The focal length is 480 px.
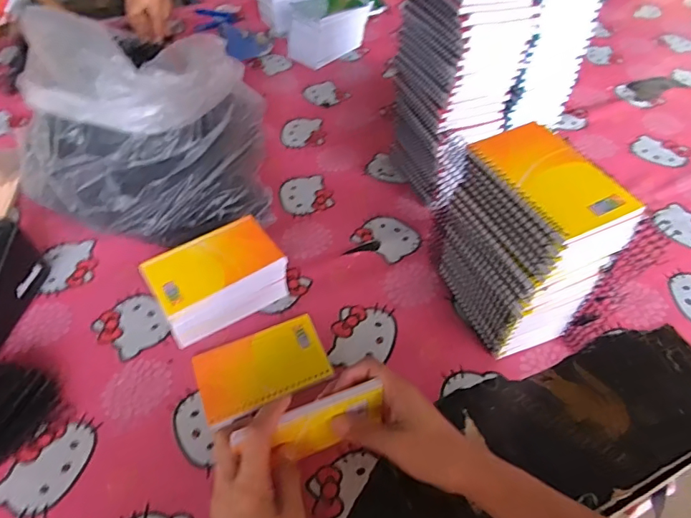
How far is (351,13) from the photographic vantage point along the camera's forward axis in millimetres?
922

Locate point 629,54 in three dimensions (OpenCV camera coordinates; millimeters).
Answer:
(590, -425, 965)

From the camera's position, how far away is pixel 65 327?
1.835 feet

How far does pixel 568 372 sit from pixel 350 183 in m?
0.383

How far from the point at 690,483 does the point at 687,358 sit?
1012 mm

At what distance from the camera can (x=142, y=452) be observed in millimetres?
467

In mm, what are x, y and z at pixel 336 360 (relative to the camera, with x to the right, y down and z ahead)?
(-10, 108, 522)

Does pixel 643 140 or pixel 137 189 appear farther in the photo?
pixel 643 140

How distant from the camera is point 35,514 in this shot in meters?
0.435

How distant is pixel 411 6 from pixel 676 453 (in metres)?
0.539

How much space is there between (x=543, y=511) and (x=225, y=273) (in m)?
0.364

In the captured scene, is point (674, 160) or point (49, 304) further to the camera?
point (674, 160)

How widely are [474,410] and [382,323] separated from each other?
135 millimetres

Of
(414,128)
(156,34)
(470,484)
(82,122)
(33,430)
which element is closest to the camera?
(470,484)

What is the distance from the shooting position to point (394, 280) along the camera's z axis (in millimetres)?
592

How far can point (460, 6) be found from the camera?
17.92 inches

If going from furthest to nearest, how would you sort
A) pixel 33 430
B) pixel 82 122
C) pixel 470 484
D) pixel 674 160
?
1. pixel 674 160
2. pixel 82 122
3. pixel 33 430
4. pixel 470 484

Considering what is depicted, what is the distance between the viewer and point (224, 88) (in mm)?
654

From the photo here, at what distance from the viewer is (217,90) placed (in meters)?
0.625

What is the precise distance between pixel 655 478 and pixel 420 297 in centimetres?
28.1

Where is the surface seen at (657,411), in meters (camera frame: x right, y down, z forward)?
(0.317, 0.154, 0.487)

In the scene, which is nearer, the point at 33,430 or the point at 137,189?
the point at 33,430

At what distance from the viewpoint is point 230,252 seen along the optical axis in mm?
536
